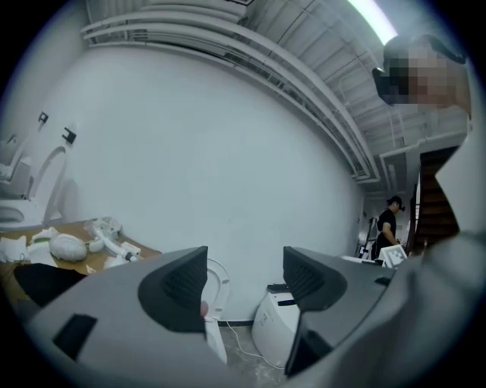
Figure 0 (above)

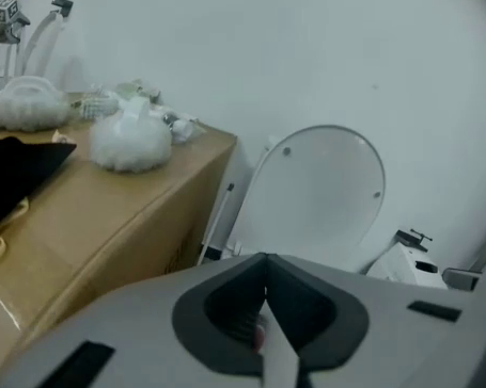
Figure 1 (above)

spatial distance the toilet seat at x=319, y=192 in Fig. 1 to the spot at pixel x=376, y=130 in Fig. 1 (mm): 411
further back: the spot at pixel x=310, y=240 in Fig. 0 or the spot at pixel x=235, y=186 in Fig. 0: spot at pixel x=310, y=240 in Fig. 0
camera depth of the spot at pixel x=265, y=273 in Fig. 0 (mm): 919
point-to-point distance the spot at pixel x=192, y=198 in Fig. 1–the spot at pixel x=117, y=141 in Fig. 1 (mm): 166
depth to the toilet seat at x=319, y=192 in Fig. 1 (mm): 359
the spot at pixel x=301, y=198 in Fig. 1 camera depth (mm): 370
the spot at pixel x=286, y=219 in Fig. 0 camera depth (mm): 1043
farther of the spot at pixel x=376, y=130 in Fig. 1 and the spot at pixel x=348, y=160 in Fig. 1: spot at pixel x=376, y=130 in Fig. 1
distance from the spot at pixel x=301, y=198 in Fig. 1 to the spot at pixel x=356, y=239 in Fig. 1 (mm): 223
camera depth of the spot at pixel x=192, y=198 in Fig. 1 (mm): 305
